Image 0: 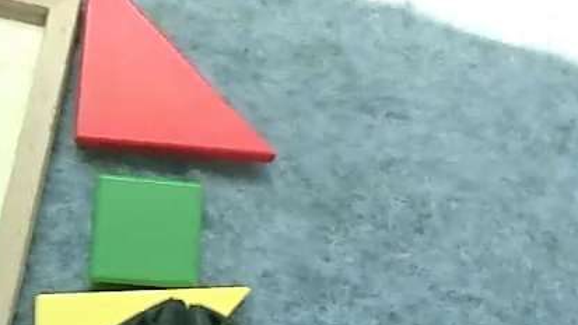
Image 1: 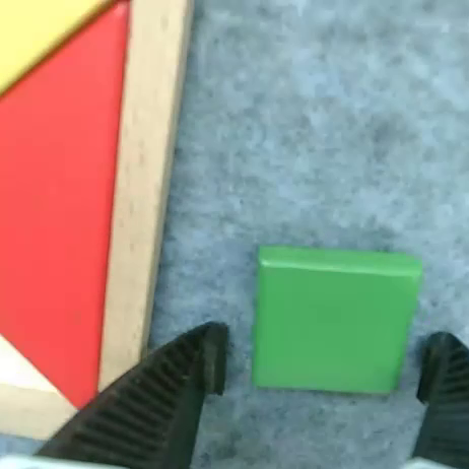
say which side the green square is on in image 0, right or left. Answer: left
